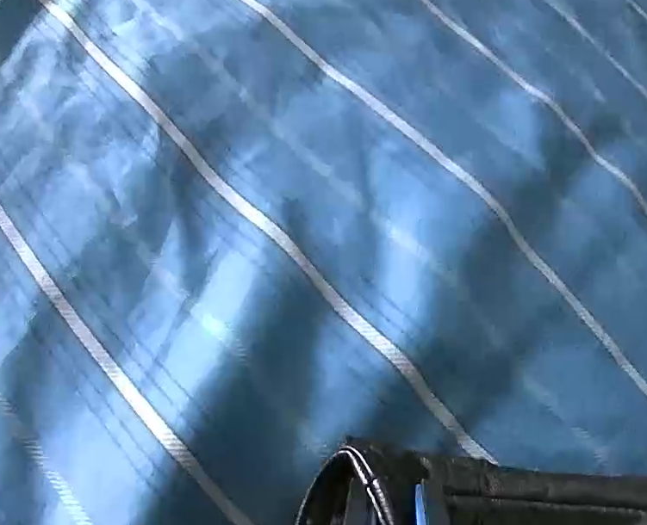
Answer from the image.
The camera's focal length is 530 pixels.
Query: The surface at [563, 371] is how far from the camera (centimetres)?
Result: 18 centimetres
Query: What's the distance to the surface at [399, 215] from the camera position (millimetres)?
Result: 191 millimetres
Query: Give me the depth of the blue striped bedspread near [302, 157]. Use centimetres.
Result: 20 centimetres
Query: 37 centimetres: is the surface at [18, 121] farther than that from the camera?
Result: No
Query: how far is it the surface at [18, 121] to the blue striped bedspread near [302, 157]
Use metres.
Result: 0.12 metres
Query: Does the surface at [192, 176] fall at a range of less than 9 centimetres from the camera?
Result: No
